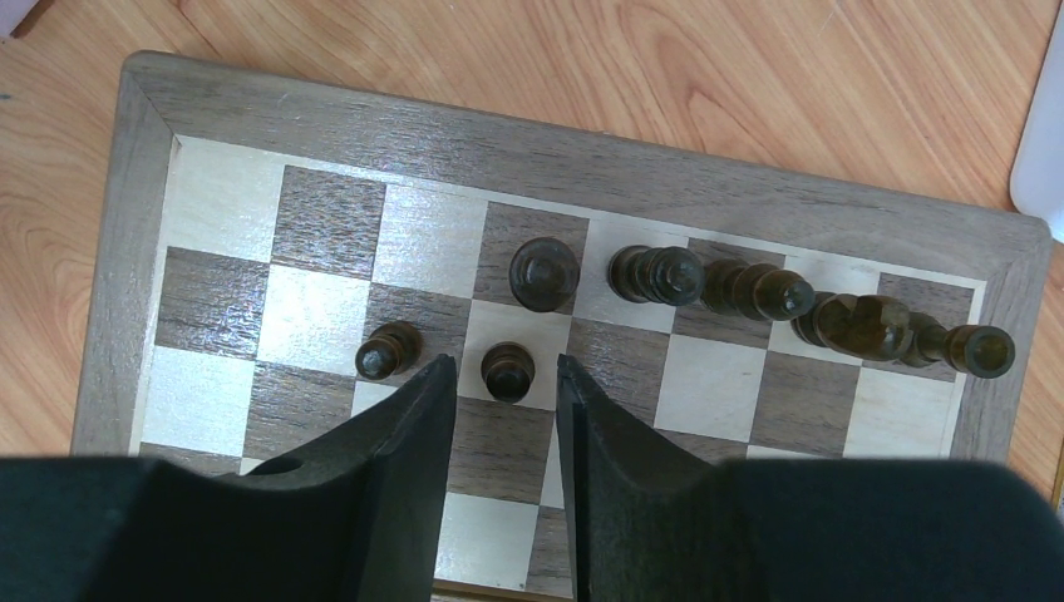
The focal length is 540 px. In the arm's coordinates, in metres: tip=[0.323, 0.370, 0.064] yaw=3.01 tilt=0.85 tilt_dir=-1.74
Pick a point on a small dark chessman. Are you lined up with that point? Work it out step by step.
Small dark chessman: at (507, 366)
Going straight down, the gripper lands at: (505, 368)
Gap right in the picture ~ 0.000 m
Gap up in the picture ~ 0.001 m
Picture right, in the arm's axes = (cos(yaw), sin(yaw)) = (cos(3.01), sin(3.01)) = (-0.991, 0.131)
Picture up, in the arm's axes = (-sin(yaw), cos(yaw)) = (-0.131, -0.991)
Move = gap right * picture right + gap up * picture up = 0.000 * (-0.991, 0.131) + 0.001 * (-0.131, -0.991) = (0.000, -0.001) m
Goal = tip + move = (0.323, 0.370) + (0.000, -0.001) = (0.323, 0.369) m
Length of the move = sqrt(0.000**2 + (-0.001)**2) = 0.001 m
Lined up (within 0.02 m)? 0.001 < 0.02, so yes
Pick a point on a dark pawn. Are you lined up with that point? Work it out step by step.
Dark pawn: at (389, 351)
Going straight down, the gripper lands at: (505, 368)
Gap right in the picture ~ -0.030 m
Gap up in the picture ~ 0.006 m
Picture right, in the arm's axes = (cos(yaw), sin(yaw)) = (cos(3.01), sin(3.01)) = (-0.991, 0.131)
Picture up, in the arm's axes = (-sin(yaw), cos(yaw)) = (-0.131, -0.991)
Move = gap right * picture right + gap up * picture up = -0.030 * (-0.991, 0.131) + 0.006 * (-0.131, -0.991) = (0.029, -0.010) m
Goal = tip + move = (0.323, 0.370) + (0.029, -0.010) = (0.352, 0.360) m
Length of the move = sqrt(0.029**2 + (-0.010)**2) = 0.031 m
Lined up (within 0.02 m)? 0.031 >= 0.02, so no
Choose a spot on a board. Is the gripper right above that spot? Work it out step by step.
Board: at (286, 241)
Going straight down, the gripper lands at: (505, 368)
Gap right in the picture ~ -0.065 m
Gap up in the picture ~ 0.037 m
Picture right, in the arm's axes = (cos(yaw), sin(yaw)) = (cos(3.01), sin(3.01)) = (-0.991, 0.131)
Picture up, in the arm's axes = (-sin(yaw), cos(yaw)) = (-0.131, -0.991)
Move = gap right * picture right + gap up * picture up = -0.065 * (-0.991, 0.131) + 0.037 * (-0.131, -0.991) = (0.060, -0.045) m
Goal = tip + move = (0.323, 0.370) + (0.060, -0.045) = (0.383, 0.325) m
Length of the move = sqrt(0.060**2 + (-0.045)**2) = 0.075 m
Lined up (within 0.02 m)? 0.075 >= 0.02, so no
